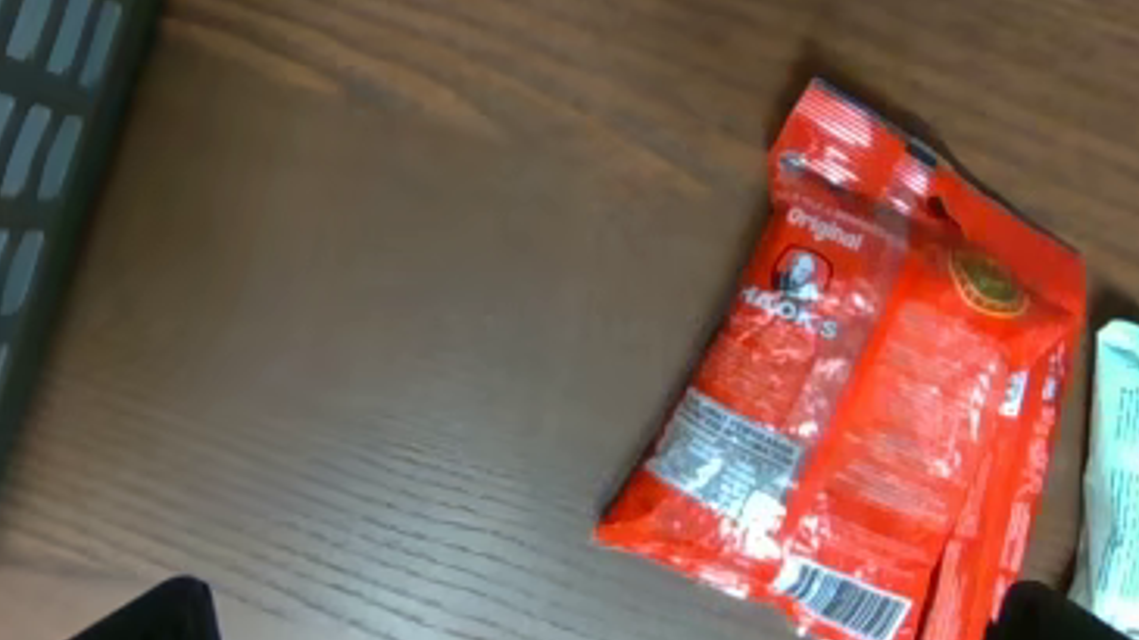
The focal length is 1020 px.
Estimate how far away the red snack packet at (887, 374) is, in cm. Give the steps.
True size ≈ 15.1 cm
Edge pixels: (781, 608), (973, 188)
Size in pixels = √((973 − 781)² + (608 − 188)²) = 462 px
Distance from the camera = focal length × true size ÷ size in pixels = 1020 × 15.1 ÷ 462 = 33.3 cm
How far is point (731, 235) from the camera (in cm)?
34.9
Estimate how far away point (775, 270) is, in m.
0.317
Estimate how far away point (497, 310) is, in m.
0.350
